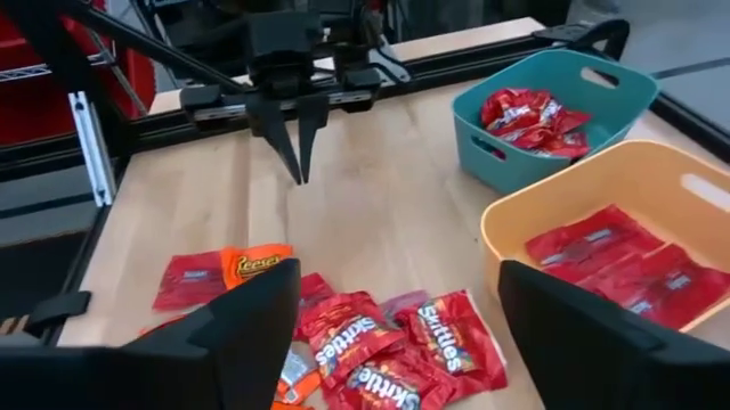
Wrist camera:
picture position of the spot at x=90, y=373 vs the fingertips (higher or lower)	lower
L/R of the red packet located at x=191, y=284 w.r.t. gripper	left
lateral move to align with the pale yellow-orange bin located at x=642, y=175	248 millimeters right
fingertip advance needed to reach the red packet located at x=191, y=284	224 millimeters
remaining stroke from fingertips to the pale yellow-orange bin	239 millimeters
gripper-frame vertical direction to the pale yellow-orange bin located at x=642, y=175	down
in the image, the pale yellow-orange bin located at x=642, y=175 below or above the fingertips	above
